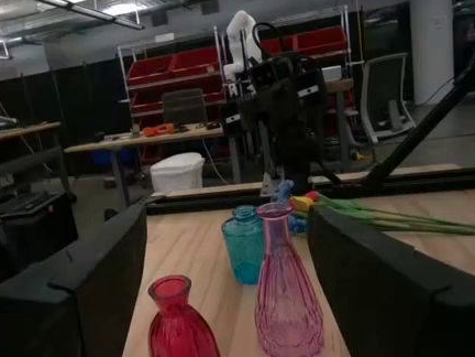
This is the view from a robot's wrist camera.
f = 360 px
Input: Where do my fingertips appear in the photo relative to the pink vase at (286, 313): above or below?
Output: In the photo, the fingertips are above the pink vase at (286, 313).
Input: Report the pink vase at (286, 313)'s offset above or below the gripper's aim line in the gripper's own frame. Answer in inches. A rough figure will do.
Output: Move the gripper 8 in down.
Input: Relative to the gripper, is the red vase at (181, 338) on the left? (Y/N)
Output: Y
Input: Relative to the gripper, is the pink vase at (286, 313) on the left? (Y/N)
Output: N
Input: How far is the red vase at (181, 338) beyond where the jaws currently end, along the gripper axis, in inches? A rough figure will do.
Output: 5 in ahead.
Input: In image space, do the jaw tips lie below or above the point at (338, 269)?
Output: In the picture, the jaw tips are above the point at (338, 269).
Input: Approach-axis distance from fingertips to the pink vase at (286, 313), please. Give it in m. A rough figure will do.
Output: 0.17 m from the fingertips.
